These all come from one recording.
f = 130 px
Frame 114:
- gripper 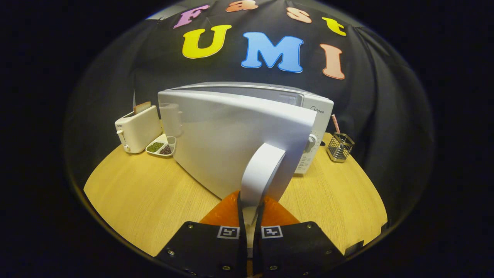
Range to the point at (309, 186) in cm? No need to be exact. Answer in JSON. {"result_cm": 31}
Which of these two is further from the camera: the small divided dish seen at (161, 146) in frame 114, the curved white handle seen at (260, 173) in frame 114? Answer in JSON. {"result": "small divided dish"}
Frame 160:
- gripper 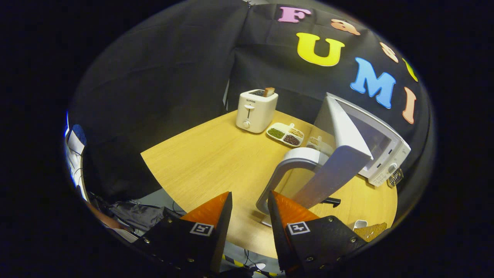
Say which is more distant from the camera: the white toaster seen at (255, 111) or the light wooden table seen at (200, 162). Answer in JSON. {"result": "white toaster"}
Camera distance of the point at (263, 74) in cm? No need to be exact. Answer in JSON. {"result_cm": 77}
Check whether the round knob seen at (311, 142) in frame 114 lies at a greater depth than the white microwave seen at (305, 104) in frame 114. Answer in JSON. {"result": true}
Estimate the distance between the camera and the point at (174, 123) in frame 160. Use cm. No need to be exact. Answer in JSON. {"result_cm": 71}
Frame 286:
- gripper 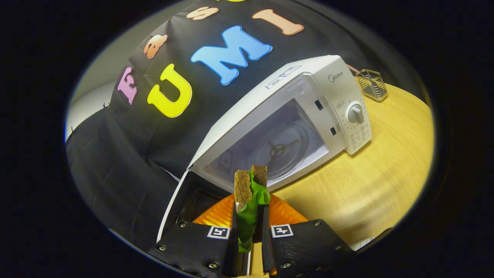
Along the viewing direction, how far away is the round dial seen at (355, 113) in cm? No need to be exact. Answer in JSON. {"result_cm": 15}
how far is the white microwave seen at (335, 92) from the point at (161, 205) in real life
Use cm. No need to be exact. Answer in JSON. {"result_cm": 109}
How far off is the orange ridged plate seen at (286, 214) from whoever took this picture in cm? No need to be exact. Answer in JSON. {"result_cm": 9}
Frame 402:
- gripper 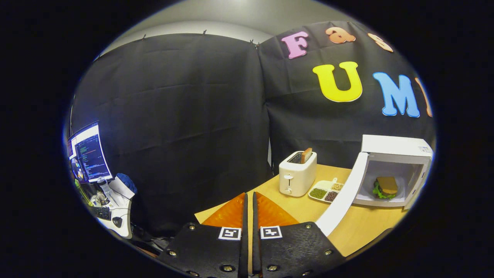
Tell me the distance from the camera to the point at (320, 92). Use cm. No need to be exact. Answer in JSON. {"result_cm": 68}
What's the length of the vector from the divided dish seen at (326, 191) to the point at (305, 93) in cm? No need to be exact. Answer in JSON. {"result_cm": 72}
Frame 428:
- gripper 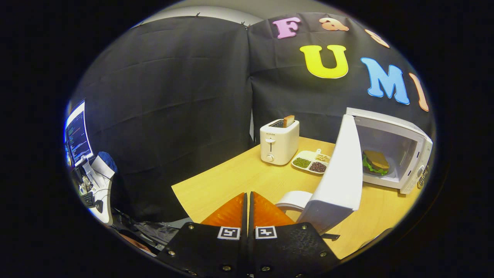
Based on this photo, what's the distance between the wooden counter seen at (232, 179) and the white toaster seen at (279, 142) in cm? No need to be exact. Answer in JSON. {"result_cm": 23}
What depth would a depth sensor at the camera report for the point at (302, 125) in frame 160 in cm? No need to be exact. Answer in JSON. {"result_cm": 64}
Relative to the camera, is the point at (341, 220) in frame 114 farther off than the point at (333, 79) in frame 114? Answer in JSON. {"result": false}
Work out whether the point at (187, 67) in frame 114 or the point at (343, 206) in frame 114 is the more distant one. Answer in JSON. {"result": "point at (187, 67) in frame 114"}
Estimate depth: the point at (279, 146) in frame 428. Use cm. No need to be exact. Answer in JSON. {"result_cm": 45}
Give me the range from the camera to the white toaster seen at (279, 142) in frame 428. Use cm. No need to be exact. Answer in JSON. {"result_cm": 45}
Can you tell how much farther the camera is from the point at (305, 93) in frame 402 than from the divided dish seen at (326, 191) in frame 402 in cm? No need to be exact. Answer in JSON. {"result_cm": 33}
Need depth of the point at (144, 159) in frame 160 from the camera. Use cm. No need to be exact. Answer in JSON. {"result_cm": 31}
